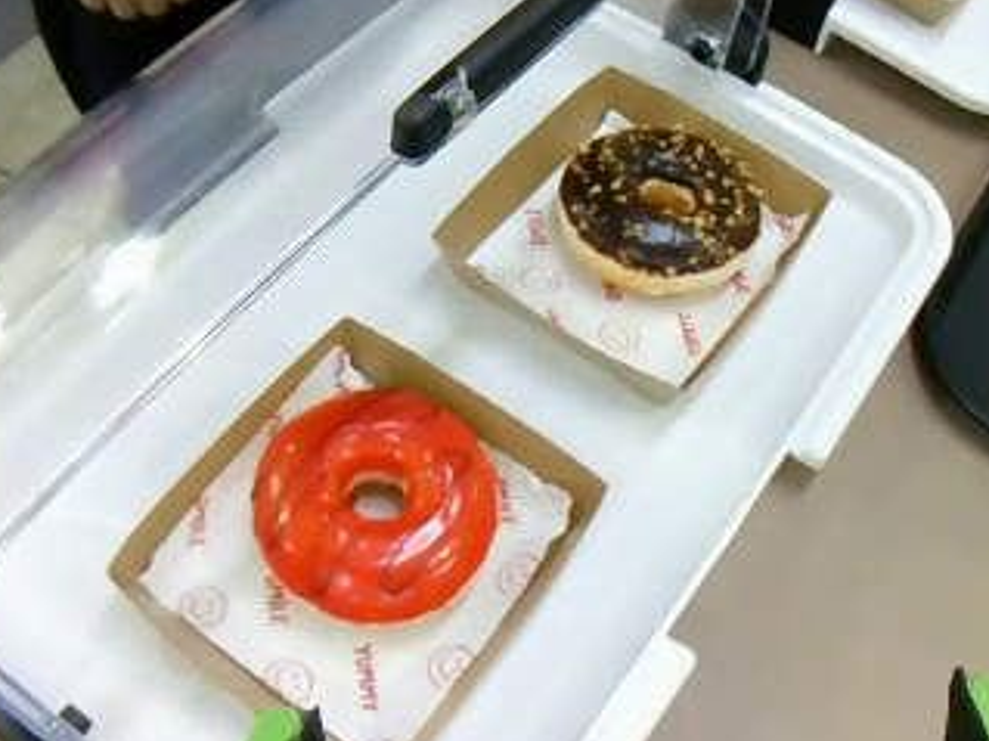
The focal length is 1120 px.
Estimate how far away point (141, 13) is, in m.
0.690
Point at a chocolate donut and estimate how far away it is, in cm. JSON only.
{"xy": [658, 206], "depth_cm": 50.6}
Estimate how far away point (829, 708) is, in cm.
42.2
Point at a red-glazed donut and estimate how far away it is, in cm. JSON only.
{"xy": [376, 572], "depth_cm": 39.1}
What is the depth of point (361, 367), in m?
0.453
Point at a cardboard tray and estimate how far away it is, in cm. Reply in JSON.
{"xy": [376, 354], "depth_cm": 44.9}
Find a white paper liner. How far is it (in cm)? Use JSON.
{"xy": [376, 680], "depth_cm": 40.4}
